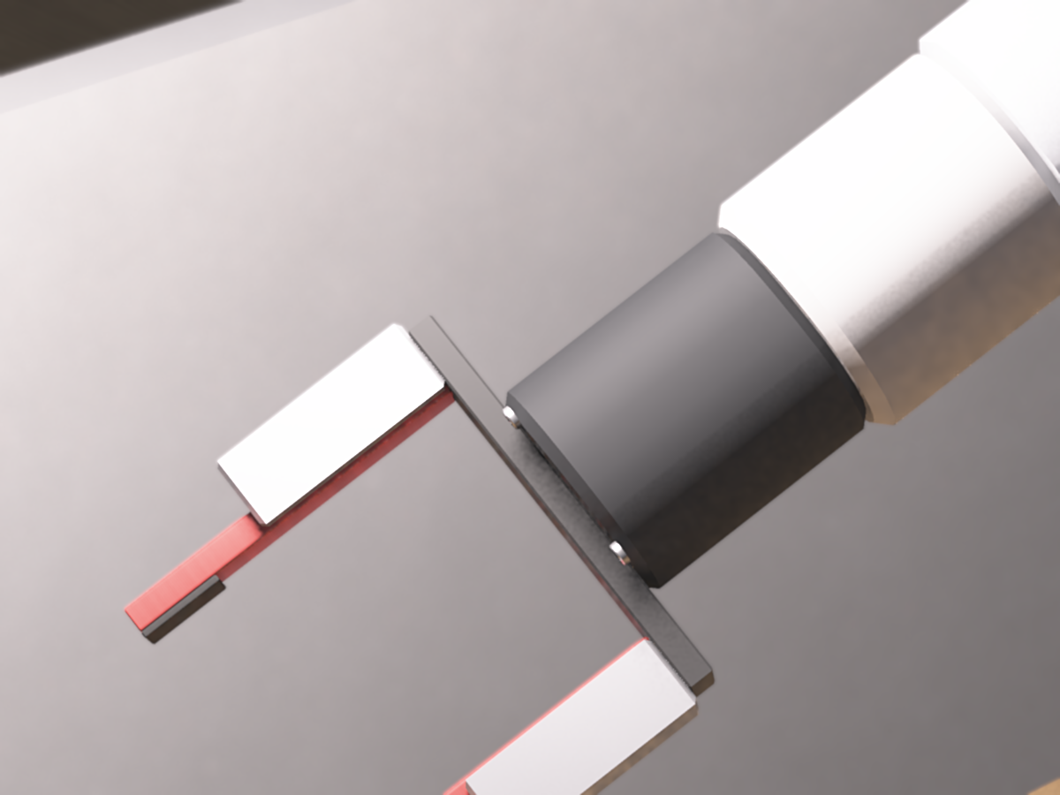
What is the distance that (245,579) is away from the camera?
3.980 feet

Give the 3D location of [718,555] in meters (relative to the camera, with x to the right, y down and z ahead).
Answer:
(0.059, 0.050, 1.341)

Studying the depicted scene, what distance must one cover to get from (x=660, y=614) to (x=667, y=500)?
0.075 ft

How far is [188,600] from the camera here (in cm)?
83.6

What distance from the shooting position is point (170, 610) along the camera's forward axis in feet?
2.741

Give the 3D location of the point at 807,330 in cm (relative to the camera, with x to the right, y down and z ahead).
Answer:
(5.4, -1.3, 82.1)

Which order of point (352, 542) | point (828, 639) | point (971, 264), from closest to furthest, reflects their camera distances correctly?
point (971, 264), point (352, 542), point (828, 639)

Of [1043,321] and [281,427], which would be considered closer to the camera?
[281,427]

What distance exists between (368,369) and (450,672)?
0.453 metres

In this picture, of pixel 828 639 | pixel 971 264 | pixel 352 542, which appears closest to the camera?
pixel 971 264

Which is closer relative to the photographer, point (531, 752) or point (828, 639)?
point (531, 752)

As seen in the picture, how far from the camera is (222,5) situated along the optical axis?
3.806m

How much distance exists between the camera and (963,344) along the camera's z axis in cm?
82.9

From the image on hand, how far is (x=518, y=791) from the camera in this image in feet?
2.690

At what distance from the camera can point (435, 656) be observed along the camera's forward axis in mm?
1275

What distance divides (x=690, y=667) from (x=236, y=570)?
0.094 m

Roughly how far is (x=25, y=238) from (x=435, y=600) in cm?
20.8

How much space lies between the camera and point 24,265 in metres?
1.120

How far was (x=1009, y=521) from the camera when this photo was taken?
1429mm

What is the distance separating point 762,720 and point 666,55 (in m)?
0.251

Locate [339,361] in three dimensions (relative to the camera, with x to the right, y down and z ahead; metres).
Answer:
(-0.054, -0.010, 1.206)

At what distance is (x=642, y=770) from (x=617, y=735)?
0.538 m
